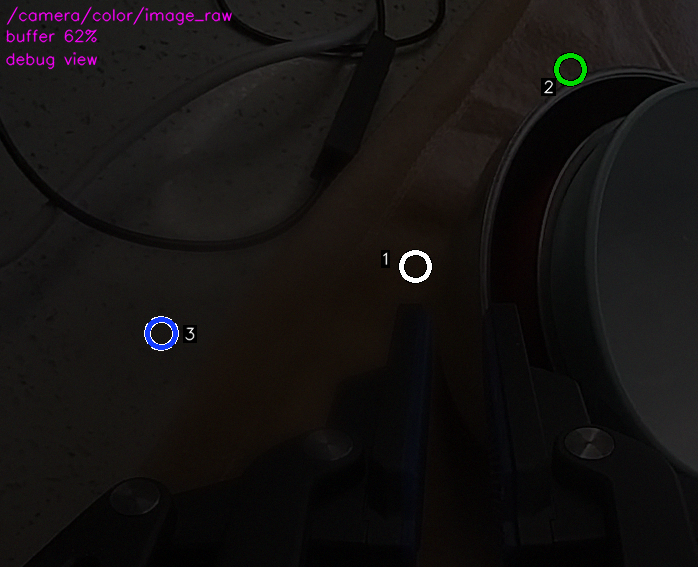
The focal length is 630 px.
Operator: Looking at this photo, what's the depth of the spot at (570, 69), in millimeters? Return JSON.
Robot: {"answer_mm": 240}
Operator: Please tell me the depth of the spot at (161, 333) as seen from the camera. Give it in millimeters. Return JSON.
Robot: {"answer_mm": 216}
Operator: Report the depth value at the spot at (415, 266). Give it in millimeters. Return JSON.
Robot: {"answer_mm": 209}
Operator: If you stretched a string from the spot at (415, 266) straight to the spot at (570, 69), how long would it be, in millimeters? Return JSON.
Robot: {"answer_mm": 112}
